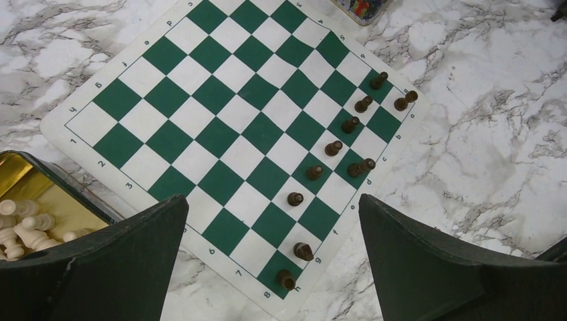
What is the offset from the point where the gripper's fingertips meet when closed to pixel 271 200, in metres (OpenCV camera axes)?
(-0.010, 0.023, 0.176)

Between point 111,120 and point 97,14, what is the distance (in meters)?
0.133

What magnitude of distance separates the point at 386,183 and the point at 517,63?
30.1 centimetres

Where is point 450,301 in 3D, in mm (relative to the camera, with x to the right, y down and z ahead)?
(39, 33, 68)

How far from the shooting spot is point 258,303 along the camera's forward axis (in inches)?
11.86

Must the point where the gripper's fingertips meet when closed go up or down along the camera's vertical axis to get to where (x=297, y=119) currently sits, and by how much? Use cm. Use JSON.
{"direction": "up", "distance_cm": 7.3}

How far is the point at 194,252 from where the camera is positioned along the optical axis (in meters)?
0.300

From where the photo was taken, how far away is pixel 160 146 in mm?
315

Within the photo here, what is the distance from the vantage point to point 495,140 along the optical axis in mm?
399

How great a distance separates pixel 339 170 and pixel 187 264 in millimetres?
198

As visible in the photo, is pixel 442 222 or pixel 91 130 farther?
pixel 442 222

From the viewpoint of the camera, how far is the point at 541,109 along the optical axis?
1.395 feet

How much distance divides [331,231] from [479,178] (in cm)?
21.9

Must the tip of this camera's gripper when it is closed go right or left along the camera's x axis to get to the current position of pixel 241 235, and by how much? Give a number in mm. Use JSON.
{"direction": "left", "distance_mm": 41}

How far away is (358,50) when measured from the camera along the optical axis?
0.387 metres

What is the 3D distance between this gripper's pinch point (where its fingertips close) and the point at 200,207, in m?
0.183

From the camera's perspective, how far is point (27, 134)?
295 mm

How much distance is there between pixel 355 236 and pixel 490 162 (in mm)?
222

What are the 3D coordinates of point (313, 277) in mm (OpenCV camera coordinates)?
(30, 124, 316)

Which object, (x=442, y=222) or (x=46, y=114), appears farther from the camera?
(x=442, y=222)

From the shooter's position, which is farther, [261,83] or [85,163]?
[261,83]

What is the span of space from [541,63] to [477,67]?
0.119m

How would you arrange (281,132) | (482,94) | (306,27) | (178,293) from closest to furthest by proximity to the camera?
(178,293) → (281,132) → (306,27) → (482,94)

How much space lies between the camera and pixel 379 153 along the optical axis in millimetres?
361

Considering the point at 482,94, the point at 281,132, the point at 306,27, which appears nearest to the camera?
the point at 281,132

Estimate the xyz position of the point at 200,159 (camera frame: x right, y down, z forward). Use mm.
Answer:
(-95, -5, 320)

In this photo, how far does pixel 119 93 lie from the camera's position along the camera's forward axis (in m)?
0.320
